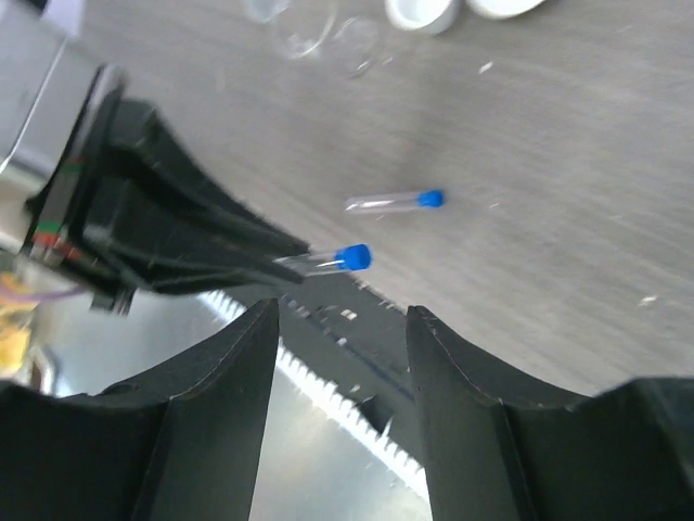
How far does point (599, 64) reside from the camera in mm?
256

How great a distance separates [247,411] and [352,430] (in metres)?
0.31

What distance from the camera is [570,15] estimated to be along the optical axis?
0.26 metres

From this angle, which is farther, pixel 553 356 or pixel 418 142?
pixel 418 142

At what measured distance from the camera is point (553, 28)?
10.53 inches

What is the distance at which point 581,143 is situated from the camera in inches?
10.45

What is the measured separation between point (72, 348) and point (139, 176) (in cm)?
67.8

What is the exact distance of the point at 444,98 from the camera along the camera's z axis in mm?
311

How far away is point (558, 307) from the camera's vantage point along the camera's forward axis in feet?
0.93

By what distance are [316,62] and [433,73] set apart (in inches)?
4.42

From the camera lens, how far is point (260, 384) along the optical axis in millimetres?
118

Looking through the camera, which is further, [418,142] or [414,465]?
[414,465]

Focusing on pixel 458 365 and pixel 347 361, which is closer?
pixel 458 365

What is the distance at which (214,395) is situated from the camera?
0.08 m

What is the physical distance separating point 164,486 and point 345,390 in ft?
1.10

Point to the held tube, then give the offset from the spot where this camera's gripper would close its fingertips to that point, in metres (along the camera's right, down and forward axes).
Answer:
(325,258), offset (-0.009, -0.019, 0.070)

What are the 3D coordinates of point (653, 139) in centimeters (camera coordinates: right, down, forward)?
(17.8, -7.0, 24.5)

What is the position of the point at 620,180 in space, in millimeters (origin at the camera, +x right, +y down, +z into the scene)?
(166, -48, 256)
